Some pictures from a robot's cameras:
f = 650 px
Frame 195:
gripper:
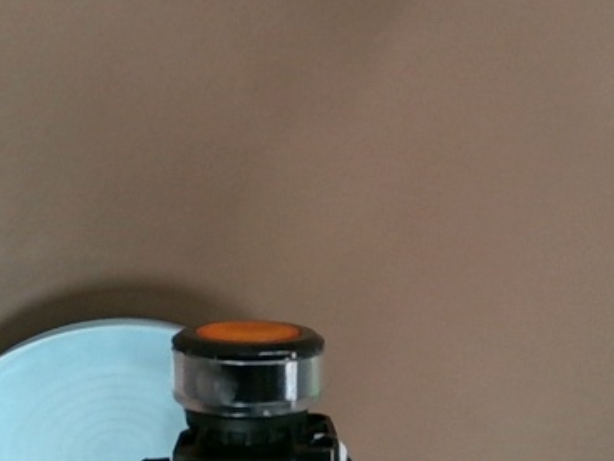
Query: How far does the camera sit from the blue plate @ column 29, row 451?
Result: 328 mm.
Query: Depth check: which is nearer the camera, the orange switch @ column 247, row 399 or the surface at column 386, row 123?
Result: The orange switch @ column 247, row 399.
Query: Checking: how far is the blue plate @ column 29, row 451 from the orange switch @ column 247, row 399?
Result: 244 mm.
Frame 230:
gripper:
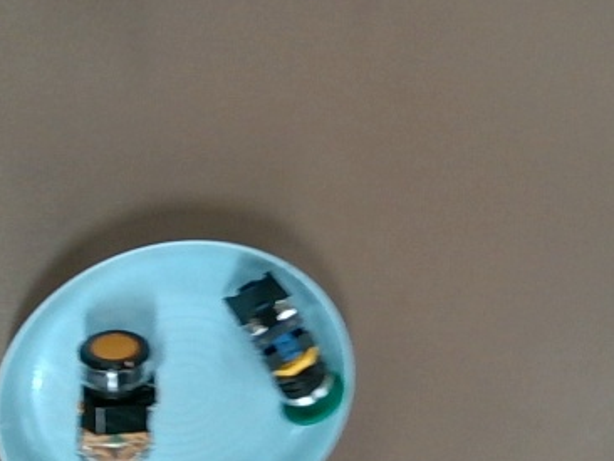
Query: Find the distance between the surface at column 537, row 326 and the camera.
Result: 415 mm.
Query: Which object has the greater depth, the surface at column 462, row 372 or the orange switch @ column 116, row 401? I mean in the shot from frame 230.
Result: The surface at column 462, row 372.
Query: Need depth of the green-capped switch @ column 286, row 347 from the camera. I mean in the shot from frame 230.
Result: 319 mm.
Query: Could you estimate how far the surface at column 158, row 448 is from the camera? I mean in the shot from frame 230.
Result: 357 mm.
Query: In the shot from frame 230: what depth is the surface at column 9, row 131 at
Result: 279 mm.
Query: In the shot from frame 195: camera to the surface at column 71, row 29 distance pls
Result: 252 mm.
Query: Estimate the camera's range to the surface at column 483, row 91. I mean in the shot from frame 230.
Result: 347 mm.
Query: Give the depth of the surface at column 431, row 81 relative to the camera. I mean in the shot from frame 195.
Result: 302 mm.
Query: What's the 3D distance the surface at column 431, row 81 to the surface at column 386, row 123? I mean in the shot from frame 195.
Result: 28 mm.
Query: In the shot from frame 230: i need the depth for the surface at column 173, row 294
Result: 328 mm.
